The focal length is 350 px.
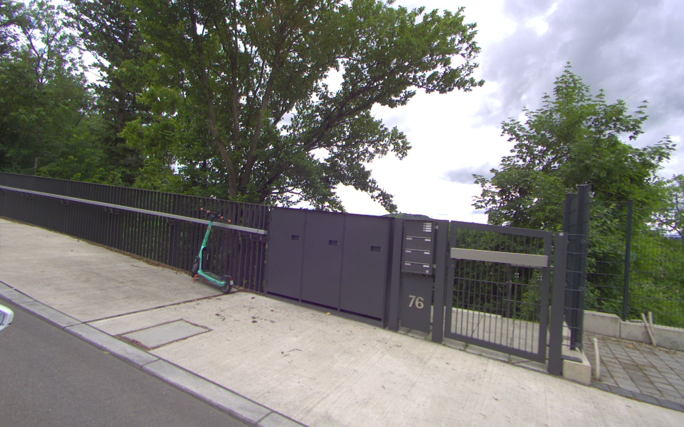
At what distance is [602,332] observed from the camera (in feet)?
19.5

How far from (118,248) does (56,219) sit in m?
2.84

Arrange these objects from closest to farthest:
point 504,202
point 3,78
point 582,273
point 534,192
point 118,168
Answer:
point 582,273, point 534,192, point 504,202, point 3,78, point 118,168

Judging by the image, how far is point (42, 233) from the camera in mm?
8529

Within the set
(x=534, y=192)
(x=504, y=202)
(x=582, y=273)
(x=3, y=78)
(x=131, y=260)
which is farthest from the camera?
(x=3, y=78)

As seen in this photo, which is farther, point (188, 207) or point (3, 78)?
point (3, 78)

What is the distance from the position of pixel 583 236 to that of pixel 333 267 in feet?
10.6

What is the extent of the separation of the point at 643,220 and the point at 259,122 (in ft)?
30.9

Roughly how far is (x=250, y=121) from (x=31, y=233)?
6061 millimetres

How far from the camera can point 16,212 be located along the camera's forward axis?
33.4 ft

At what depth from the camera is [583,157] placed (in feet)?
25.9

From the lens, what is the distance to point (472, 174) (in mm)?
10033

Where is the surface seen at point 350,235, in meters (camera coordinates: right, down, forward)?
(0.10, 0.17, 5.11)

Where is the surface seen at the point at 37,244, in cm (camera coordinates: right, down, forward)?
(-638, 42, 732)

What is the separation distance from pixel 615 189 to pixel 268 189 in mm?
8022

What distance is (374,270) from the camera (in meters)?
4.90

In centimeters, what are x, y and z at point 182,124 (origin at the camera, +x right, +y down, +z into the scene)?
(-406, -241, 889)

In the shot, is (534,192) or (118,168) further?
(118,168)

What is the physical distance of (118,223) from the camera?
309 inches

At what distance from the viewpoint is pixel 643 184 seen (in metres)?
8.77

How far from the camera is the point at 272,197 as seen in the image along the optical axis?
9.55 meters

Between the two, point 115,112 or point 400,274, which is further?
point 115,112

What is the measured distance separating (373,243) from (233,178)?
11.3 ft
